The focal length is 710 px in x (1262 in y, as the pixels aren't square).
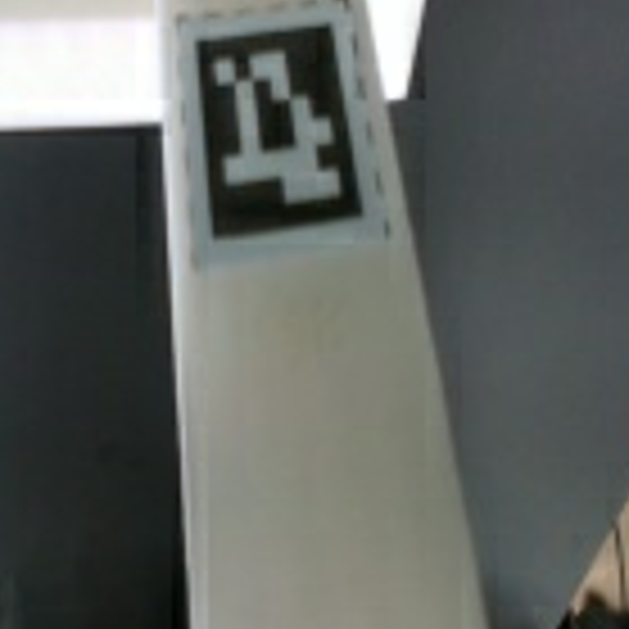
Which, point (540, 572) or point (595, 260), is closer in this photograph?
point (595, 260)

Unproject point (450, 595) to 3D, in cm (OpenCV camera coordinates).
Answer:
(1.5, 1.8, 8.2)

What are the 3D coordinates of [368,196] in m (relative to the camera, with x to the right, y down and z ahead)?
(0.007, -0.009, 0.099)

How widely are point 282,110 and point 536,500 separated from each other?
0.320 m

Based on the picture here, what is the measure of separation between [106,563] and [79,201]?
0.548ft

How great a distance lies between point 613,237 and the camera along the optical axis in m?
0.286

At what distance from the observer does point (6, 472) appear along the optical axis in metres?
0.316

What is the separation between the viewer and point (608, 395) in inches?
13.58

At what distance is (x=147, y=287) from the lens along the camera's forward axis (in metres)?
0.264

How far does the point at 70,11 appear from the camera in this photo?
0.169m

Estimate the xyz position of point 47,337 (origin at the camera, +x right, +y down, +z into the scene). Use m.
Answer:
(-0.104, 0.005, 0.271)

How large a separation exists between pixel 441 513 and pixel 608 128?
0.640ft

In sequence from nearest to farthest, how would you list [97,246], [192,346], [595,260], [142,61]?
1. [192,346]
2. [142,61]
3. [97,246]
4. [595,260]

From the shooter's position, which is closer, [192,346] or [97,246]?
[192,346]

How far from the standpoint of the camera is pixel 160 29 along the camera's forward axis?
4.27 inches

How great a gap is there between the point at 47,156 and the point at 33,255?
0.102 feet

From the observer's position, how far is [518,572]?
43.6cm

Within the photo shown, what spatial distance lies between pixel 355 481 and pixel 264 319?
0.054 ft

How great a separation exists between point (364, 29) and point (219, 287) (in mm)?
34

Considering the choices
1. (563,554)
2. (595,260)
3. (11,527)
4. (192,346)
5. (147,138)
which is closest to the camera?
(192,346)

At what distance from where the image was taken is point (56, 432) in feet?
1.002

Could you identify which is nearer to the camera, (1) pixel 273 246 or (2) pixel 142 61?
(1) pixel 273 246

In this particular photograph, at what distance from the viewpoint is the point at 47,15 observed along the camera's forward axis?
0.168 metres
